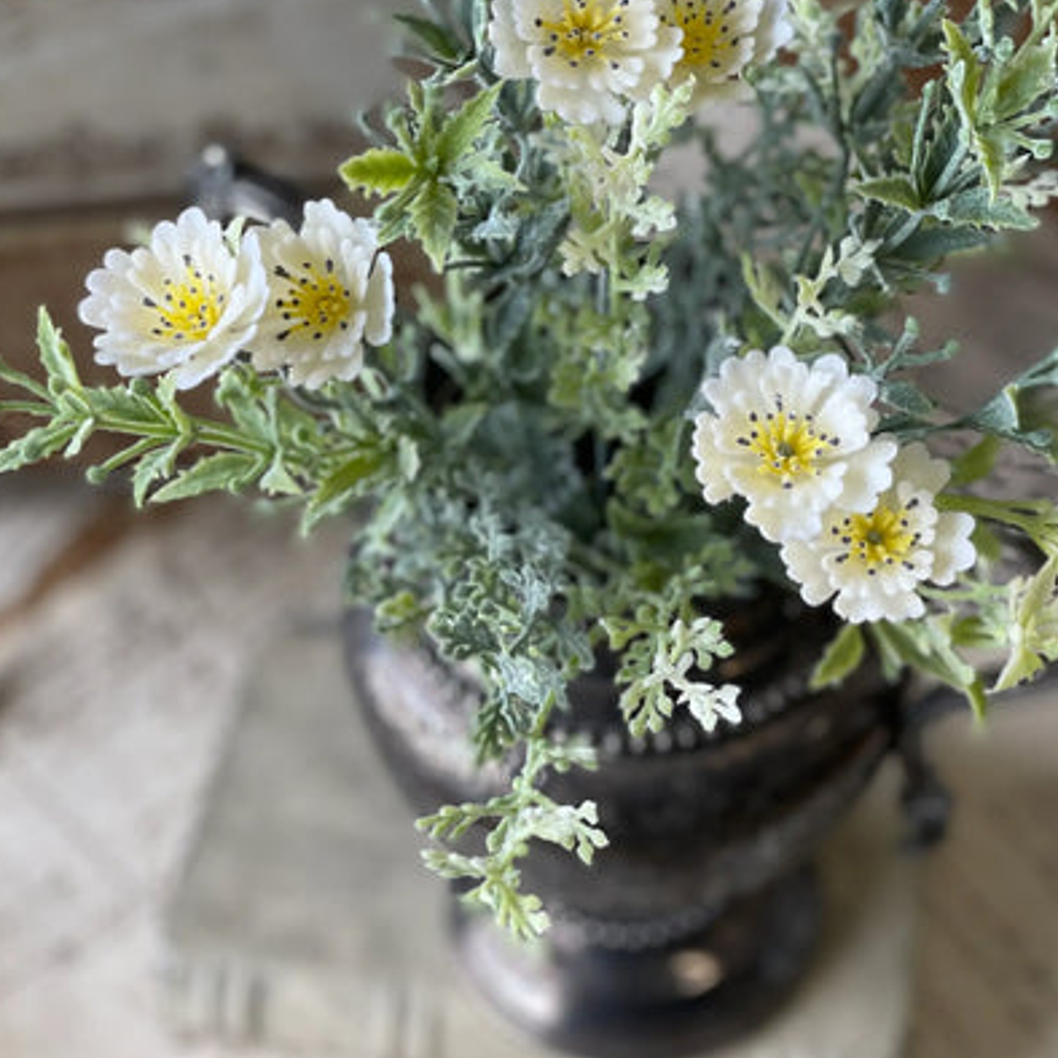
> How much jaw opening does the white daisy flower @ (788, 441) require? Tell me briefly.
roughly 1.5 inches
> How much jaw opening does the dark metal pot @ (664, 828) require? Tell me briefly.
roughly 4.3 inches
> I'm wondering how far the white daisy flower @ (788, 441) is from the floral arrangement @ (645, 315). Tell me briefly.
My estimate is 2.4 inches.
